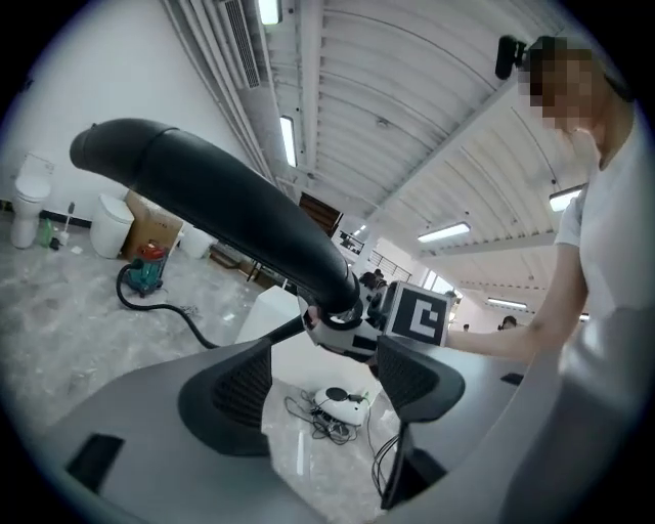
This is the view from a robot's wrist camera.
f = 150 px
The camera sees the point at <443, 256> at a depth of three hundred fourteen centimetres.
Between the point at <447, 304> and the point at <199, 348>, the object deeper in the scene is the point at <199, 348>.
The distance from the camera to the point at <345, 212> comes out to three hundred eighty-four centimetres.
The picture puts the point at <342, 368> at a depth of one hundred twenty centimetres.
Seen from the camera, the point at <188, 249> lies at a depth of two hundred forty-one centimetres.
Going straight from the point at <188, 249> to the point at <443, 256> covers five hundred forty-seven centimetres.
